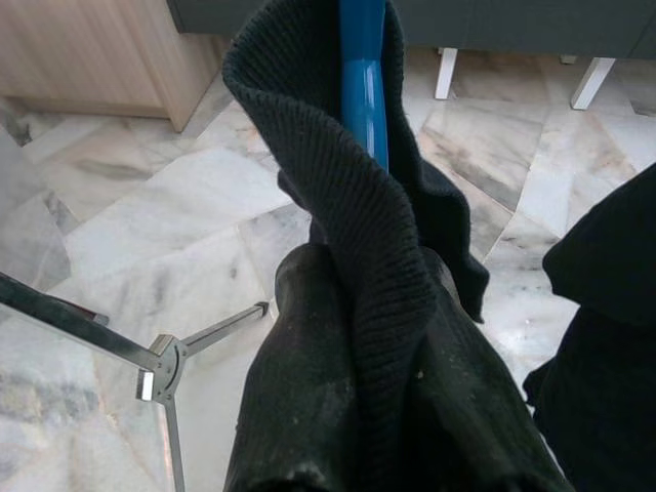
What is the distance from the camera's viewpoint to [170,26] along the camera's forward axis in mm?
1072

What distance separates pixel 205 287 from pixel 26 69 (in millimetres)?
830

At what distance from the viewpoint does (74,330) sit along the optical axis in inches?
15.44

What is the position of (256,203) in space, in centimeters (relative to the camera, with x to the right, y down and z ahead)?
(-17.9, -11.3, 104.3)

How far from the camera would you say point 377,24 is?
78 millimetres

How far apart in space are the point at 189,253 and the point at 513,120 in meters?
0.965

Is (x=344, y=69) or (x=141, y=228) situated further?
(x=141, y=228)

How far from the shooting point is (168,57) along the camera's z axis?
3.576ft

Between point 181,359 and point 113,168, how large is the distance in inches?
31.53

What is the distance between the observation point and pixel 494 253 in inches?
36.85

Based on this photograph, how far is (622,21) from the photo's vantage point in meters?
0.894

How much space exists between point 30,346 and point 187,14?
88.7cm

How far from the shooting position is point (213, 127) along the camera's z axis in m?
1.217

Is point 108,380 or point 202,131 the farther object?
point 202,131

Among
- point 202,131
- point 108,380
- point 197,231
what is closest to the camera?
point 108,380

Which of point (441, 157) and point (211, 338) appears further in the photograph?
point (441, 157)

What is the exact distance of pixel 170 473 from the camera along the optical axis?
55.4cm

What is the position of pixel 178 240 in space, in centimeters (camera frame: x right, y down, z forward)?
(-35.7, -1.9, 98.7)

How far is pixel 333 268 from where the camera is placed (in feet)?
0.245

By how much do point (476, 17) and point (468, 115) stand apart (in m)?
0.306

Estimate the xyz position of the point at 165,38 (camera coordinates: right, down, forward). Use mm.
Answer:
(-422, -547, 1063)

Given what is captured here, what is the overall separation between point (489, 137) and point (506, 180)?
0.165 meters

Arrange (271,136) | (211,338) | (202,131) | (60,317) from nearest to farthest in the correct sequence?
(271,136) < (60,317) < (211,338) < (202,131)
